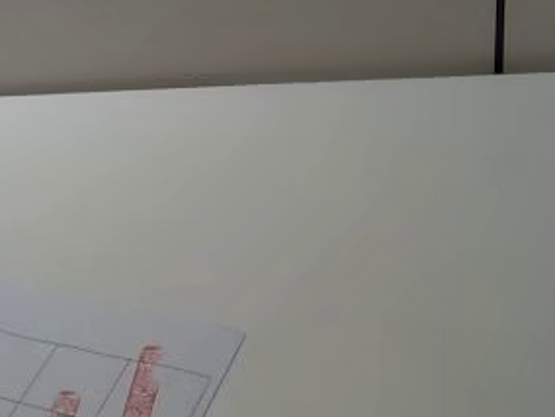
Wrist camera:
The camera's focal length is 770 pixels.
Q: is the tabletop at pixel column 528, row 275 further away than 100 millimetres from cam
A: yes
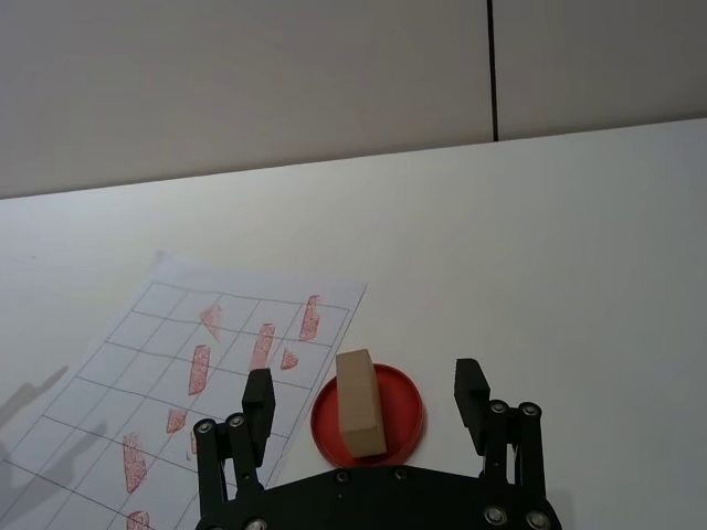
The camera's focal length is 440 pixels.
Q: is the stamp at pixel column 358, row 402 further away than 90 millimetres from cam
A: yes
